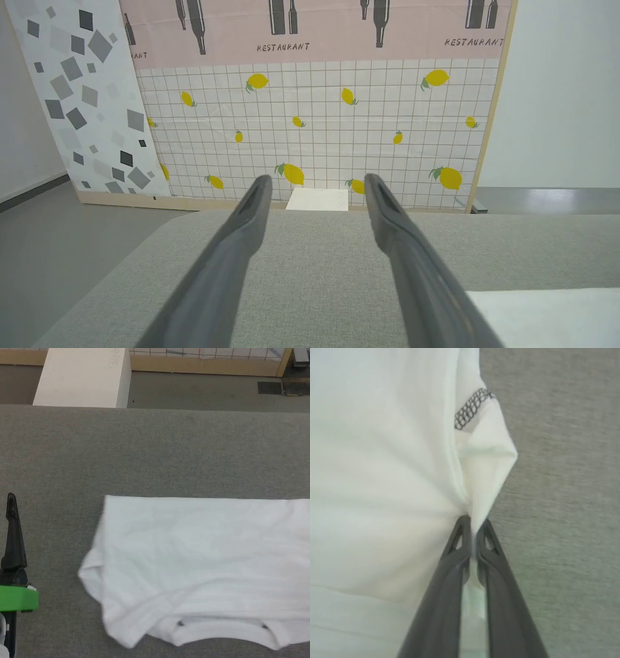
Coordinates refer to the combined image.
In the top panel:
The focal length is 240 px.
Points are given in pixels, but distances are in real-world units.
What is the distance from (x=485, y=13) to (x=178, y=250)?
980 millimetres

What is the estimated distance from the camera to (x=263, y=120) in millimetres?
894

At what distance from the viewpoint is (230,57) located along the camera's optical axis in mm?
821

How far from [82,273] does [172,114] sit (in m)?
0.655

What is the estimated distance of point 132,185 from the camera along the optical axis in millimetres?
1102

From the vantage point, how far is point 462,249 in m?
0.319

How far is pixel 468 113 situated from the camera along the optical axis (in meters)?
0.788

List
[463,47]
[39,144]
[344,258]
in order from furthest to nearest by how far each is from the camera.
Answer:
[39,144] > [463,47] > [344,258]

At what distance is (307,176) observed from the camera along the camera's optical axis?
96.3 centimetres

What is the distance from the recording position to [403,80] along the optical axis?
2.554 feet

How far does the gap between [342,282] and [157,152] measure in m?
1.019

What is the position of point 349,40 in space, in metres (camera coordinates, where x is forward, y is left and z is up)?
(0.756, -0.131, 0.397)

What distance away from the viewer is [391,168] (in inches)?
35.49

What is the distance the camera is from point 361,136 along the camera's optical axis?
34.27 inches

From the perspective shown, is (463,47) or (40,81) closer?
(463,47)

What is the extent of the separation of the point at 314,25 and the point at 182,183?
839 mm

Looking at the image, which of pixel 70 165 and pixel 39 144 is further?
pixel 39 144

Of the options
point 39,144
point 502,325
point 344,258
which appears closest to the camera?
point 502,325

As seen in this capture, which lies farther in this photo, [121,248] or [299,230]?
[121,248]

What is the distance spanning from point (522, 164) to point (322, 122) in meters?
0.909

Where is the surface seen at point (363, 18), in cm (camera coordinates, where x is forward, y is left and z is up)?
(72.7, -17.3, 45.2)

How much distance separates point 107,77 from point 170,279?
982mm

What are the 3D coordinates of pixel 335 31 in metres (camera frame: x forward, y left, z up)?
(0.751, -0.089, 0.425)
